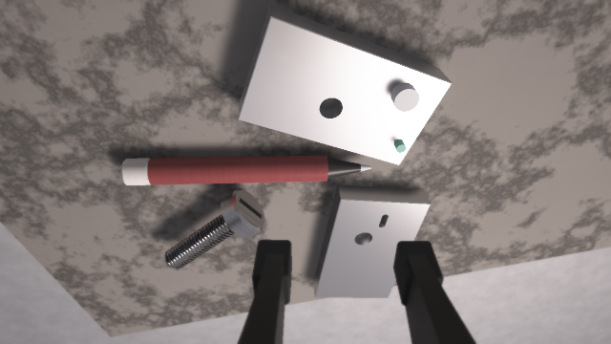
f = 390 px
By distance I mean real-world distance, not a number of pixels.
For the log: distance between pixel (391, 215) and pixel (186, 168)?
about 0.137 m
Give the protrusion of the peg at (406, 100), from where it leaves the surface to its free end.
about 0.007 m
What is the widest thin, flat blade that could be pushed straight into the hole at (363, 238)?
about 0.013 m
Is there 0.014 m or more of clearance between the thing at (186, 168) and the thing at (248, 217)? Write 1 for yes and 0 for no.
0
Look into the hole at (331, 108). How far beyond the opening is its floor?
about 0.011 m
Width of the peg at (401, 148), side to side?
about 0.005 m
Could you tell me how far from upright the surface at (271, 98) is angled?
about 90°
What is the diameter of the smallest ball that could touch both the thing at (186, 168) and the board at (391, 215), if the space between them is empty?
about 0.014 m
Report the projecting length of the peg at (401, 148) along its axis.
about 0.006 m
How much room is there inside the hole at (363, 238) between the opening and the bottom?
about 0.006 m
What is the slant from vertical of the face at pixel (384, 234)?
about 90°
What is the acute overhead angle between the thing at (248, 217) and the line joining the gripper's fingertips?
about 37°
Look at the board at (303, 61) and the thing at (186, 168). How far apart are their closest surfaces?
about 0.013 m
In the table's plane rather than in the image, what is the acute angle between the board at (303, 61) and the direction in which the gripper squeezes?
about 22°
